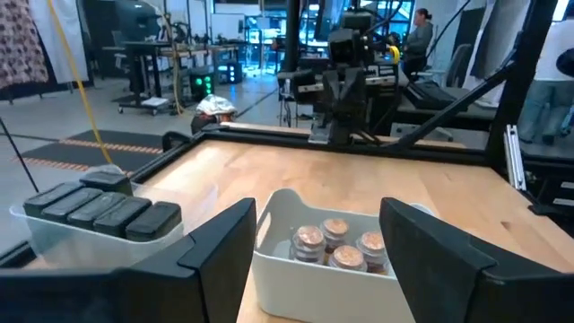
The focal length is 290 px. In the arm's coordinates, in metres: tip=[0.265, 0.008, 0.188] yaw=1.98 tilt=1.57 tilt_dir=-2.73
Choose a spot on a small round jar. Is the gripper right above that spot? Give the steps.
Small round jar: at (308, 241)
Where the gripper would land: below the image
Offset right in the image ≈ 0.016 m
Offset up in the image ≈ 0.173 m
Image right, in the arm's axes = (cos(yaw), sin(yaw)) = (cos(1.98), sin(1.98)) = (-0.398, 0.917)
Image up, in the arm's axes = (-sin(yaw), cos(yaw)) = (-0.917, -0.398)
Move = offset right * image right + offset up * image up = 0.016 * (-0.398, 0.917) + 0.173 * (-0.917, -0.398) = (-0.165, -0.054) m
New position = tip + move = (0.265, 0.008) + (-0.165, -0.054) = (0.100, -0.046) m
Distance to move = sqrt((-0.165)^2 + (-0.054)^2) = 0.174 m
Lined up (within 0.02 m)? 0.174 >= 0.02, so no
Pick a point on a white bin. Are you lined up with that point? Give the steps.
White bin: at (309, 292)
Where the gripper would land: below the image
Offset right in the image ≈ 0.016 m
Offset up in the image ≈ 0.116 m
Image right, in the arm's axes = (cos(yaw), sin(yaw)) = (cos(1.98), sin(1.98)) = (-0.398, 0.917)
Image up, in the arm's axes = (-sin(yaw), cos(yaw)) = (-0.917, -0.398)
Move = offset right * image right + offset up * image up = 0.016 * (-0.398, 0.917) + 0.116 * (-0.917, -0.398) = (-0.113, -0.031) m
New position = tip + move = (0.265, 0.008) + (-0.113, -0.031) = (0.152, -0.023) m
Distance to move = sqrt((-0.113)^2 + (-0.031)^2) = 0.117 m
Lined up (within 0.02 m)? 0.117 >= 0.02, so no
